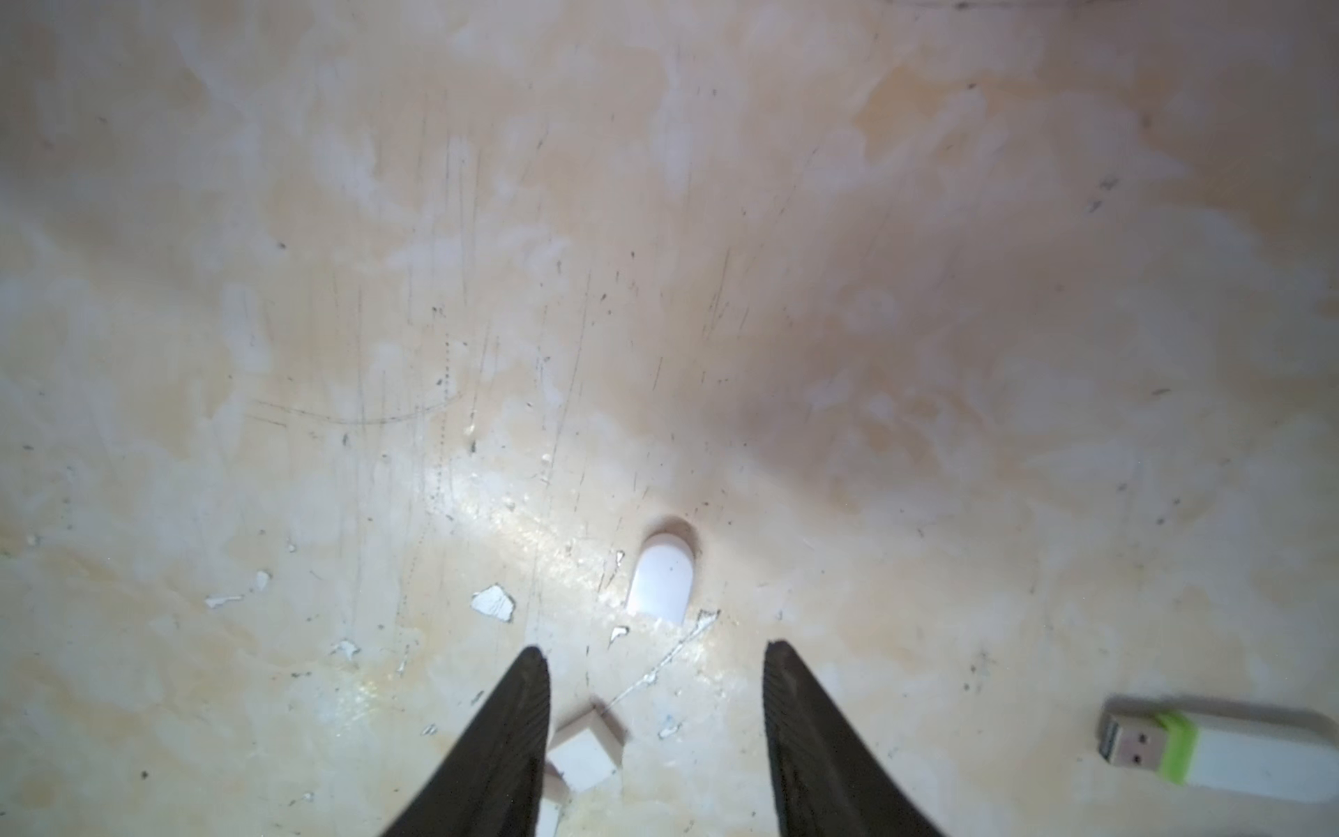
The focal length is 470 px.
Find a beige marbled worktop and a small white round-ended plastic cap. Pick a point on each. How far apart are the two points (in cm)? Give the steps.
Beige marbled worktop: at (942, 291), depth ≈ 11.6 cm
Small white round-ended plastic cap: at (662, 578), depth ≈ 13.3 cm
Difference in the image plane ≈ 10.0 cm
Depth difference = 13.3 - 11.6 = 1.7 cm
Straight-line distance = sqrt(difference in the image plane^2 + depth difference^2) = sqrt(10.0^2 + 1.7^2) = 10.1 cm
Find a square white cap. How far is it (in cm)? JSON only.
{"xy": [582, 755], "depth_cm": 14.4}
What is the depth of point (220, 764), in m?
0.172
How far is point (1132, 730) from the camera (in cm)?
12.5
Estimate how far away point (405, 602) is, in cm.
15.0
